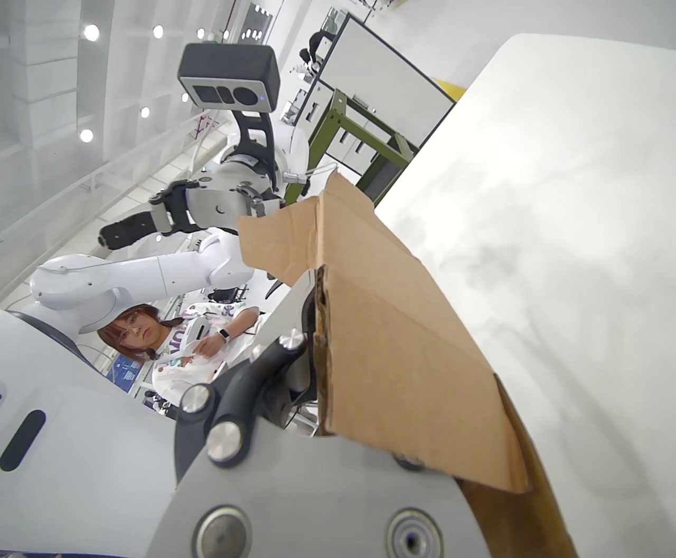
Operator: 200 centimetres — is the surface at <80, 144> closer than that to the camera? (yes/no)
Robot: No.
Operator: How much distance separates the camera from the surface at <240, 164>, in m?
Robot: Roughly 0.242 metres.
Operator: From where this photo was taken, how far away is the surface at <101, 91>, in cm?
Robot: Roughly 368.3 centimetres.
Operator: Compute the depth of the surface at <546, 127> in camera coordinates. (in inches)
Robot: Roughly 10.3 inches.
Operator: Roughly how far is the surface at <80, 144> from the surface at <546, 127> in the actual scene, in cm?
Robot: Roughly 589.8 centimetres.
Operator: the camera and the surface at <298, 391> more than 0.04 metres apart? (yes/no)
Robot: Yes.
